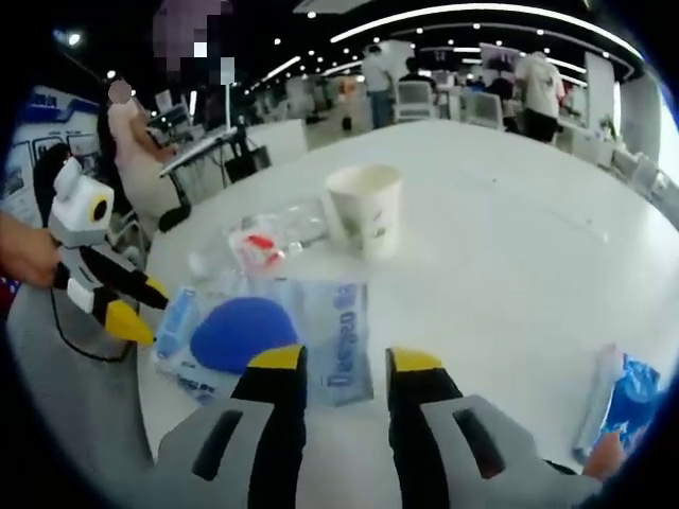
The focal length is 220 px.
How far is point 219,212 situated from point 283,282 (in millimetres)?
312

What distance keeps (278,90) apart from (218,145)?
16.307ft

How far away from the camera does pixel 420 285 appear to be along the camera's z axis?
0.191 metres

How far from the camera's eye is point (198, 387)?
0.129m

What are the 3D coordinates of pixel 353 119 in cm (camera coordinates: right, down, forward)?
(21.1, -289.8, 438.7)

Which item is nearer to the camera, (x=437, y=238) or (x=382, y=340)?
(x=382, y=340)

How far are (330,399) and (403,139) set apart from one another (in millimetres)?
664

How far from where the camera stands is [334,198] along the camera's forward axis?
199 mm

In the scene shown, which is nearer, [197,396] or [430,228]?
[197,396]

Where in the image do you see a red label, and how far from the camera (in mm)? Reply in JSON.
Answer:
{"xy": [265, 242], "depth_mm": 225}

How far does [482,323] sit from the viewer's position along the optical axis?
0.148m

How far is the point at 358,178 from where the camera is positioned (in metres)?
0.224

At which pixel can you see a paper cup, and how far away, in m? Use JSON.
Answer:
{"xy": [366, 207], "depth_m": 0.188}

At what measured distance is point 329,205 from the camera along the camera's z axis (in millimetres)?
337

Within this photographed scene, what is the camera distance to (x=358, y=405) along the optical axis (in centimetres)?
12.3

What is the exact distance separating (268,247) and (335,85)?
5.283 meters

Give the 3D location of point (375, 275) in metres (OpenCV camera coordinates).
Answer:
(0.029, 0.024, 0.212)

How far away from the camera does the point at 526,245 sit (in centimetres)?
19.7

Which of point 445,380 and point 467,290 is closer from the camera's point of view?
point 445,380

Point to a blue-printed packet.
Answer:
[626,398]
